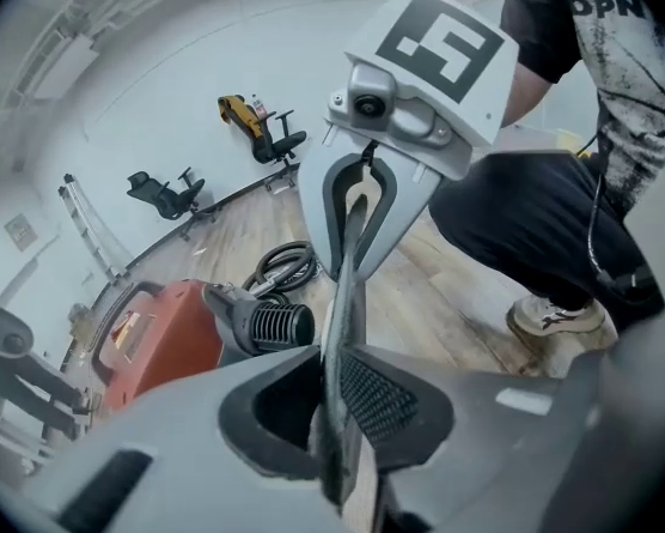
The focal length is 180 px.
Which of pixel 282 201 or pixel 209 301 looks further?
pixel 282 201

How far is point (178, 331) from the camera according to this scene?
5.42 inches

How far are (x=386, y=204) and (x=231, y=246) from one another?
1.413 metres

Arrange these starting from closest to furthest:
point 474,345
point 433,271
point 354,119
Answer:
point 354,119, point 474,345, point 433,271

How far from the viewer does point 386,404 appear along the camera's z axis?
6.2 centimetres

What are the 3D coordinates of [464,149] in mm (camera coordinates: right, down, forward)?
(85, -74, 88)

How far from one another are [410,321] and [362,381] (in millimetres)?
502

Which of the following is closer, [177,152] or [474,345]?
[474,345]

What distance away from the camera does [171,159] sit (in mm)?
1642

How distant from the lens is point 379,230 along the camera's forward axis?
0.396 feet

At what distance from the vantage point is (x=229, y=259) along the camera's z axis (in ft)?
3.747

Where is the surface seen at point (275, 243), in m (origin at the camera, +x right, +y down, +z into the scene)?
(-0.349, -0.140, 1.075)

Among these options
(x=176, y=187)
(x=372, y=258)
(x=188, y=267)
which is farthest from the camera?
(x=176, y=187)

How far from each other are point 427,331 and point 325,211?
19.88 inches

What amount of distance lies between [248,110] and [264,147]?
0.469 meters

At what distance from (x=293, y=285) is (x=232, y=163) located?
224.6 centimetres

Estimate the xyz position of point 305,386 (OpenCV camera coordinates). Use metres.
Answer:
(-0.013, 0.062, 0.084)

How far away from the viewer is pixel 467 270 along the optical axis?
1.867 feet

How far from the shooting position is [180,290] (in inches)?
6.84

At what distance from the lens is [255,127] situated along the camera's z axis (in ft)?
4.934

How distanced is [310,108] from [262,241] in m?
2.018

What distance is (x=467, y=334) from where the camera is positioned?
431 millimetres

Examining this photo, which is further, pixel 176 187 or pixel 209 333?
pixel 176 187
